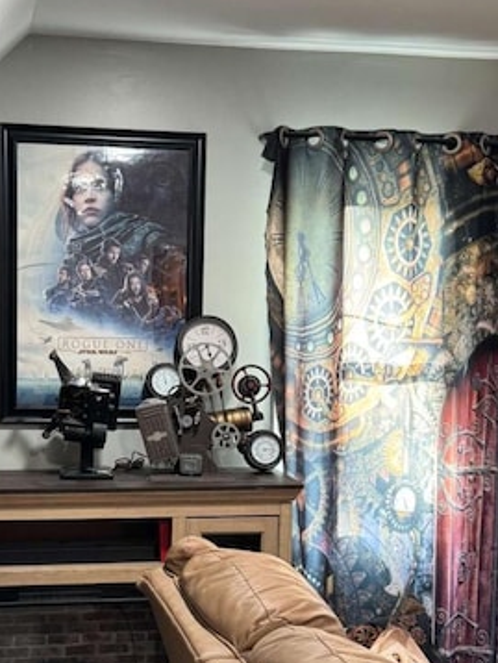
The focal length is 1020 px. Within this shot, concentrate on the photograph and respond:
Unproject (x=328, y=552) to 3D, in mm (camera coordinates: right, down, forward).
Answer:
(307, 864, 3970)

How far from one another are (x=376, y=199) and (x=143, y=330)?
104 cm

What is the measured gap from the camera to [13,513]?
332 centimetres

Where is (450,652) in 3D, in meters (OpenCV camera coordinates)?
(0.80, 1.29, 4.10)

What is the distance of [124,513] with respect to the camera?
11.2ft

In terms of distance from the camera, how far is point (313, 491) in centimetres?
397

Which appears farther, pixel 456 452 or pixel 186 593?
pixel 456 452

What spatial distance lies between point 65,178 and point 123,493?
1226 millimetres

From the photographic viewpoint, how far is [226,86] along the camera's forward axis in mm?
4027

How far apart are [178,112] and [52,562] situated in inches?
69.4

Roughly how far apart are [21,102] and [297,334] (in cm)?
135

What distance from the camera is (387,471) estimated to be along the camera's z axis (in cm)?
406

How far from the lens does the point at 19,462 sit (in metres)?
3.80

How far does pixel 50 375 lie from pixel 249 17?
146cm

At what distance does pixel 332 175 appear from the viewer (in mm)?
4015

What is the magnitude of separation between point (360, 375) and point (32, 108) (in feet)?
5.27

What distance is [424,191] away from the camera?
13.5ft

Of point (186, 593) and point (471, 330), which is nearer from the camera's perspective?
point (186, 593)

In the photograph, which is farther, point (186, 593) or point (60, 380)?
point (60, 380)

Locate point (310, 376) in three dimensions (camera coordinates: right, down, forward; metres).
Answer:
(0.23, 0.18, 3.98)

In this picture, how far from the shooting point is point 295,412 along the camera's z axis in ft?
13.0
